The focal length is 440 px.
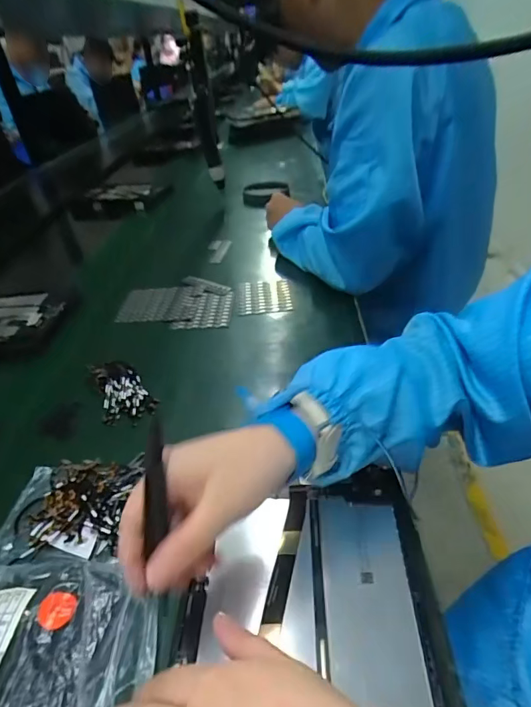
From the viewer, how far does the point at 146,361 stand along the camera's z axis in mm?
540

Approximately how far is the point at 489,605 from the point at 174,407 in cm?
36.0

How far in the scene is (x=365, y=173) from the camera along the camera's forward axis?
529 mm

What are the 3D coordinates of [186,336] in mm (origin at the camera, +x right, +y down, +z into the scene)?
(-107, -23, 598)

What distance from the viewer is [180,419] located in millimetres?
481

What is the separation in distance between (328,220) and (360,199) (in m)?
0.064

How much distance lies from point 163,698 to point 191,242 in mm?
1107

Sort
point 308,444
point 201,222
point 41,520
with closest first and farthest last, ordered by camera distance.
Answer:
1. point 308,444
2. point 41,520
3. point 201,222

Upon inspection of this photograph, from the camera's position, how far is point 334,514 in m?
0.332

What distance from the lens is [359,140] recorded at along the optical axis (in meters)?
0.515

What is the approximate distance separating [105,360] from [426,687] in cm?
46.4

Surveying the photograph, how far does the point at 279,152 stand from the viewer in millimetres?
1393

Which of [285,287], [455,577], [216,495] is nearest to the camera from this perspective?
[216,495]

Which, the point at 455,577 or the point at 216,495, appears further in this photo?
the point at 455,577

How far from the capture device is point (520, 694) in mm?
333

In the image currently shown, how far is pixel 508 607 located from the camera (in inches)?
14.99

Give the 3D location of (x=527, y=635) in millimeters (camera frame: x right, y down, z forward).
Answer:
(208, 223, 351)

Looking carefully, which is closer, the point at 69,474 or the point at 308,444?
the point at 308,444

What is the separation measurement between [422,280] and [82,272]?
132.9cm

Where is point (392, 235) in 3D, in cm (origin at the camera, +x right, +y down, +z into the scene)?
(16.1, -15.0, 56.3)

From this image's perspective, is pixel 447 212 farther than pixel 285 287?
No

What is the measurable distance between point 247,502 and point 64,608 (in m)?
0.170

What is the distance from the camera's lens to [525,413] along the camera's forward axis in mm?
310
